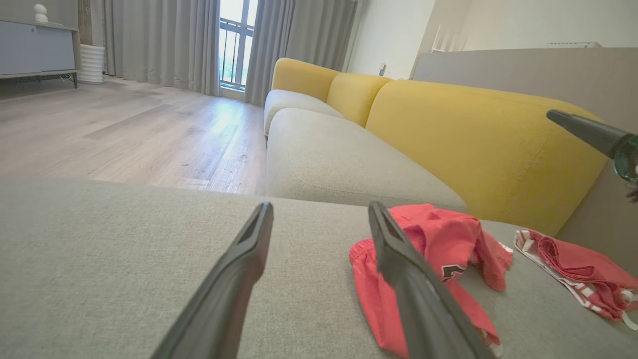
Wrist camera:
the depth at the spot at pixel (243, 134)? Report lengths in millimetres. It's roughly 1960 mm from the lens.
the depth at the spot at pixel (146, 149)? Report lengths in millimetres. It's roughly 1297 mm from the lens.
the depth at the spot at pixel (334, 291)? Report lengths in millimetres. It's roughly 231 mm from the lens.
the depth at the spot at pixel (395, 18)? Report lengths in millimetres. It's roughly 2083 mm from the lens.
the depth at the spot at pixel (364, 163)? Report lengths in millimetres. It's roughly 716 mm from the lens.
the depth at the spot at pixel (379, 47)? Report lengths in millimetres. It's roughly 2322 mm from the lens.
